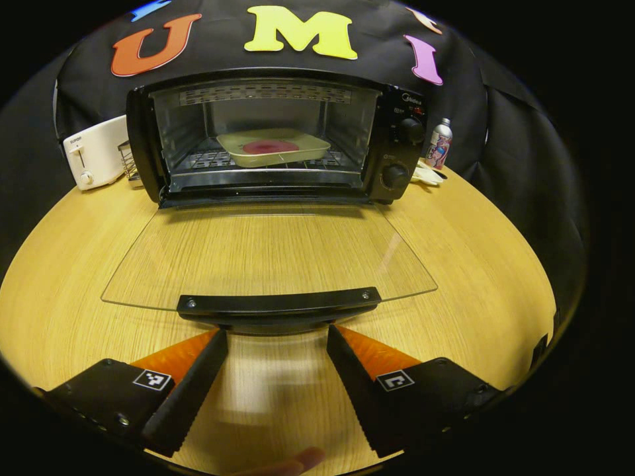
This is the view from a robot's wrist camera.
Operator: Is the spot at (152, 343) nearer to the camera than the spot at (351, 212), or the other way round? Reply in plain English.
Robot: Of the two, the spot at (351, 212) and the spot at (152, 343), the one nearest the camera is the spot at (152, 343).
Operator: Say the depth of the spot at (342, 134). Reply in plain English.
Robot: The depth of the spot at (342, 134) is 0.281 m.
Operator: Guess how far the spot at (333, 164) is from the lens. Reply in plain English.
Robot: Looking through the camera, the spot at (333, 164) is about 0.267 m away.
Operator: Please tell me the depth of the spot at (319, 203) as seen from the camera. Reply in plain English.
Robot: From the lens, the spot at (319, 203) is about 0.283 m away.
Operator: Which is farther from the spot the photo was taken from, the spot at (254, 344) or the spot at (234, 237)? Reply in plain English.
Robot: Between the spot at (234, 237) and the spot at (254, 344), the one that lies farther from the camera is the spot at (234, 237).
